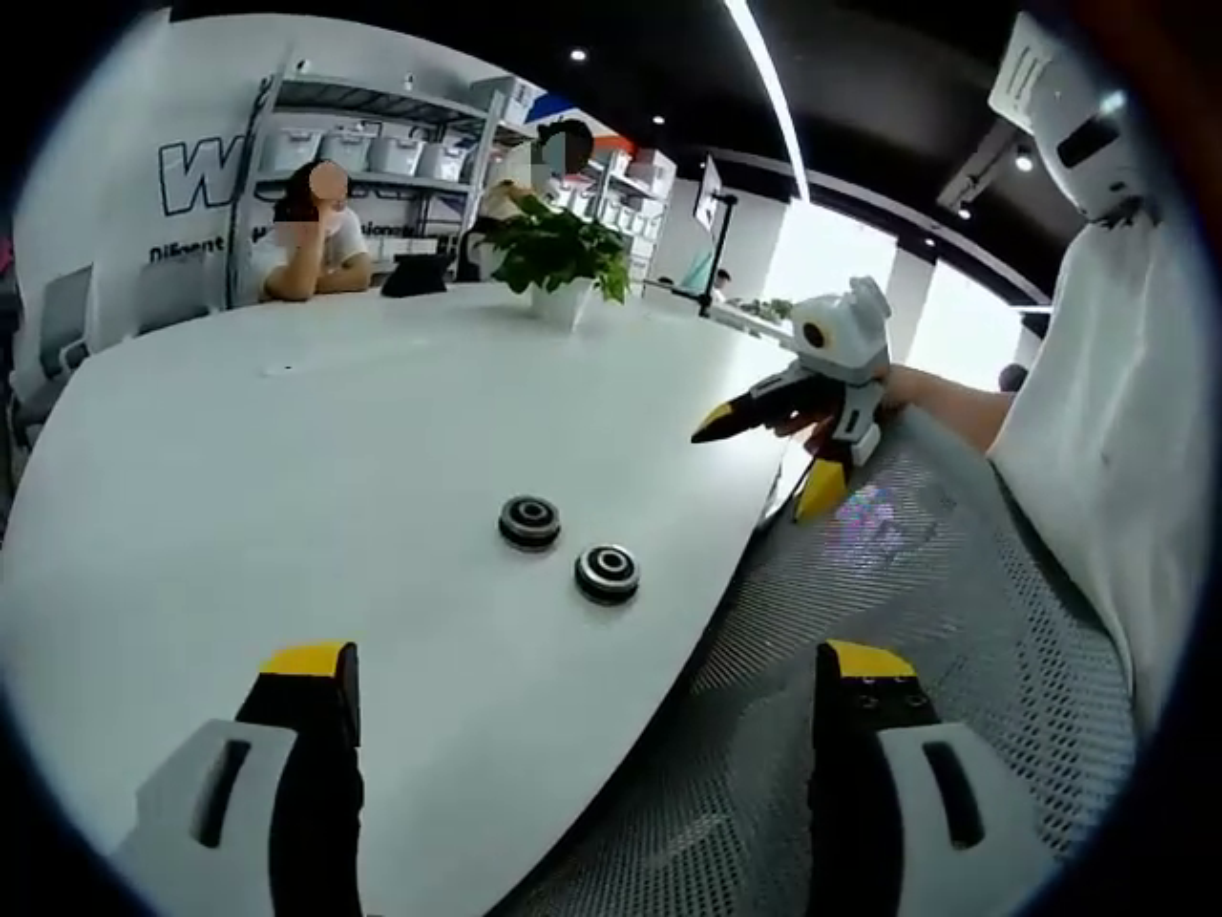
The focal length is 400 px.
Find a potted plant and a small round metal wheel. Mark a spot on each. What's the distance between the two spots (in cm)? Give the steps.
Potted plant: at (562, 256), depth ≈ 82.2 cm
Small round metal wheel: at (604, 572), depth ≈ 25.2 cm
Gap across the image ≈ 54.4 cm
Depth gap = 82.2 - 25.2 = 57.0 cm
Straight-line distance = sqrt(gap across the image^2 + depth gap^2) = sqrt(54.4^2 + 57.0^2) = 78.8 cm
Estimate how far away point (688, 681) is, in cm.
22.4
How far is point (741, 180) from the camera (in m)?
4.632
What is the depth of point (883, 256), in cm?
410.2
